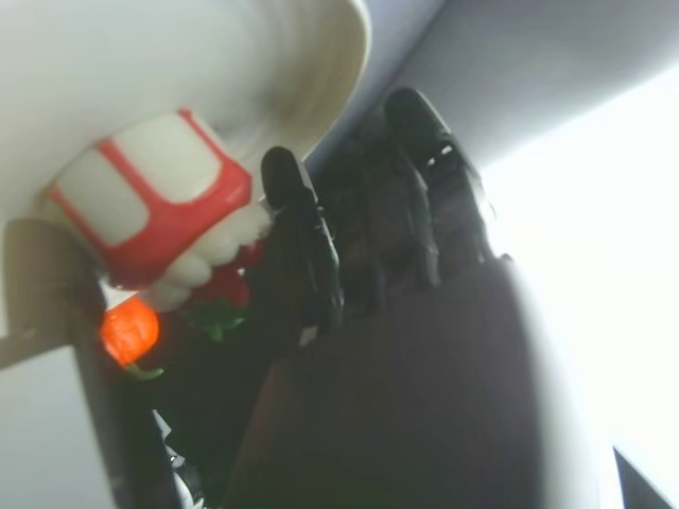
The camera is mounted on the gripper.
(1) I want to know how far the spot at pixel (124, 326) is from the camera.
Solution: Around 257 mm.
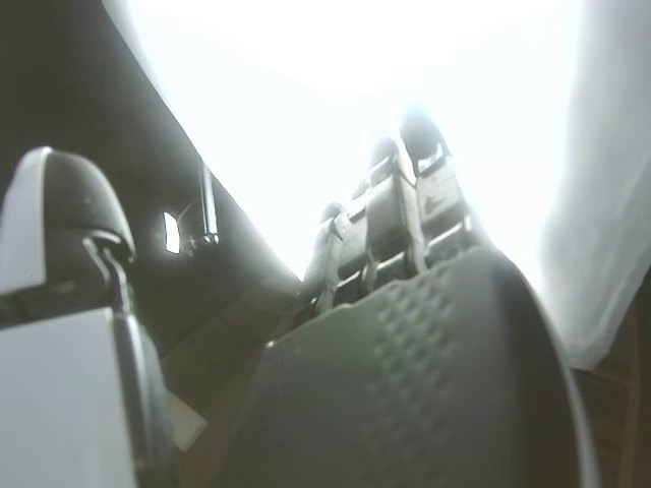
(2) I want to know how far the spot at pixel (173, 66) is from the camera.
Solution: Around 514 mm.
